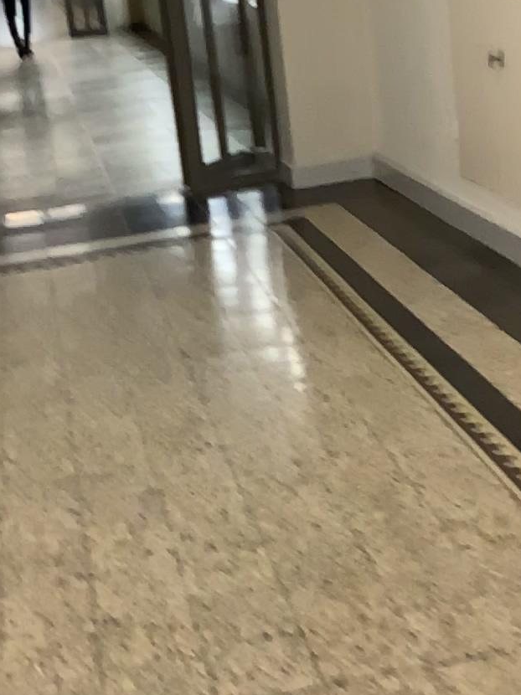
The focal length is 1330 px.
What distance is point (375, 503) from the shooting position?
3.20m

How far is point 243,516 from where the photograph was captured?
3.21m

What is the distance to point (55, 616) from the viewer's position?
285 centimetres

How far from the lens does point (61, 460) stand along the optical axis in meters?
3.69

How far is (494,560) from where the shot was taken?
2869 mm

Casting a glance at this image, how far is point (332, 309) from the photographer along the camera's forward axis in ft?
15.7

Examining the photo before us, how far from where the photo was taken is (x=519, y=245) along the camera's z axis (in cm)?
499

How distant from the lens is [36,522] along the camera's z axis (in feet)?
10.9
